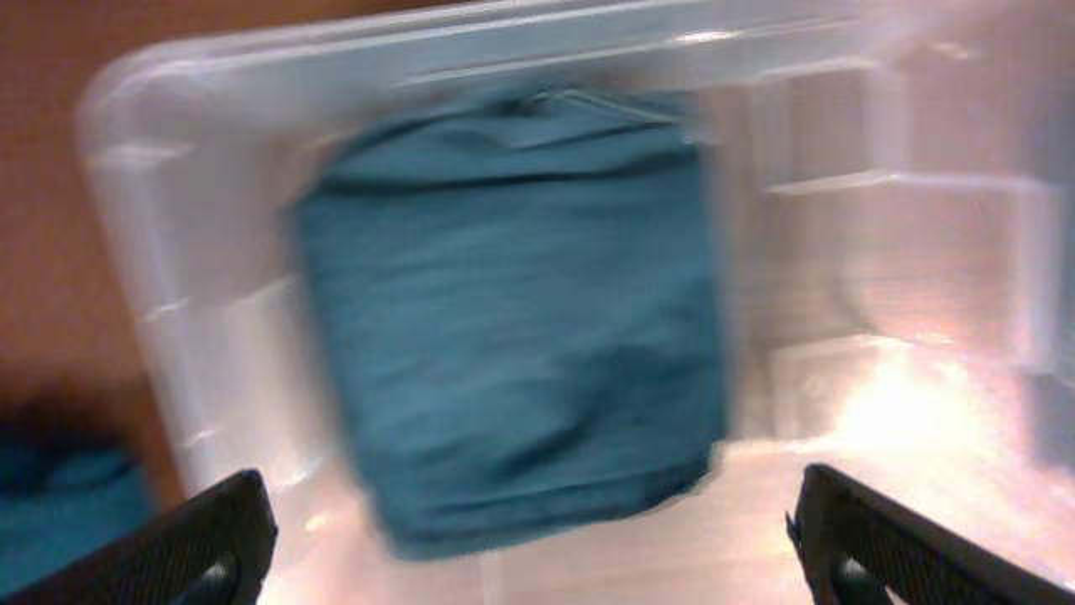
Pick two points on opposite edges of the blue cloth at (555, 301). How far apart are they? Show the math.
Real size ≈ 19.8 cm
Edge pixels: (328, 358), (713, 263)
Apparent size = √((713 − 328)² + (358 − 263)²) = 397 px
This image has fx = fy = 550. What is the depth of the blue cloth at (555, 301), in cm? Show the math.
Distance = focal length × real size / apparent size = 550 × 19.8 / 397 = 27.4 cm
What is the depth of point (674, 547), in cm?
37.8
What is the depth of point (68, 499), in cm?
29.5
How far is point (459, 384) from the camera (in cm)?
26.0
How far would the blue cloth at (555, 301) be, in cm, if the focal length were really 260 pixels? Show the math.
Distance = focal length × real size / apparent size = 260 × 19.8 / 397 = 13.0 cm
